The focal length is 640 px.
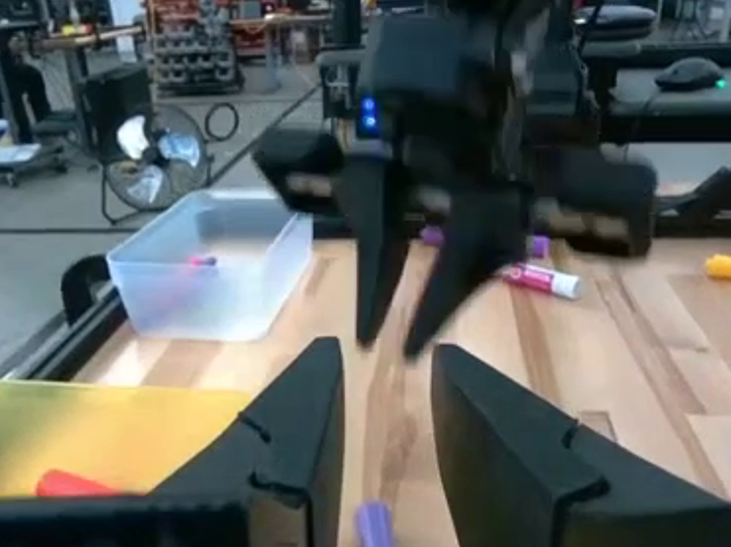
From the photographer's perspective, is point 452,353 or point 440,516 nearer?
point 452,353

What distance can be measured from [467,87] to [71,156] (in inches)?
169.50

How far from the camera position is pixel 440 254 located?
0.936 feet

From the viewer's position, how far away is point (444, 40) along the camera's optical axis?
0.827ft

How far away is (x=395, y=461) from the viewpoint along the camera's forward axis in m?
0.360

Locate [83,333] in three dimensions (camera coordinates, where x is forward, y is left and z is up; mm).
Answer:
(472, 213, -45)

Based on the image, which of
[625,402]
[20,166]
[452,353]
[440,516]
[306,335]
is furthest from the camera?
[20,166]

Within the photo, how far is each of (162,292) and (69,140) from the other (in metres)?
3.993

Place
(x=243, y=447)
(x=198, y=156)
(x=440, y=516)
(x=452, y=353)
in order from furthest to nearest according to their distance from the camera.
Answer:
(x=198, y=156) → (x=440, y=516) → (x=452, y=353) → (x=243, y=447)

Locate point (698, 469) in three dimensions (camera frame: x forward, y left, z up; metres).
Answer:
(0.346, -0.175, -0.103)

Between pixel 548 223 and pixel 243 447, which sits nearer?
pixel 243 447

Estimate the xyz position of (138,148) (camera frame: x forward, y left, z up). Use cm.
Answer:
(307.9, 112.1, 61.7)

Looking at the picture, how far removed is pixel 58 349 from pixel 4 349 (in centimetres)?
186.8

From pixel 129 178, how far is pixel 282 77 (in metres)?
2.474

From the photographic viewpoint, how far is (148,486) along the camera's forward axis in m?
0.342

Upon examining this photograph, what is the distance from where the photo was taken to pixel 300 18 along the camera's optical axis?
16.043ft

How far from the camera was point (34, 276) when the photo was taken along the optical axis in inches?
99.68

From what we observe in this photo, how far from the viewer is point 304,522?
2.37 inches

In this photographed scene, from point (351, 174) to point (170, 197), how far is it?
2.890m

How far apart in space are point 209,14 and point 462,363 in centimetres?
533.0

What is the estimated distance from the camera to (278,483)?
0.201 ft

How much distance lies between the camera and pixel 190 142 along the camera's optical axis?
10.289 feet
